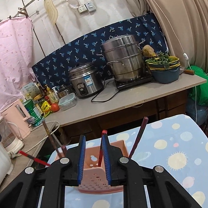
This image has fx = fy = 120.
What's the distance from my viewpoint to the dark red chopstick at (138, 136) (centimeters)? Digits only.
19.5
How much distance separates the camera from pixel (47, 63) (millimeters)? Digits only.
1097
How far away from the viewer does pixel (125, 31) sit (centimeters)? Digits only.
94.7
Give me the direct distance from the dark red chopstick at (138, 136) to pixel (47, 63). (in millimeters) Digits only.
1230
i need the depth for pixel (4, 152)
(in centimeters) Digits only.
34.5
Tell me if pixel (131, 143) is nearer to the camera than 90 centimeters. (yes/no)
Yes.
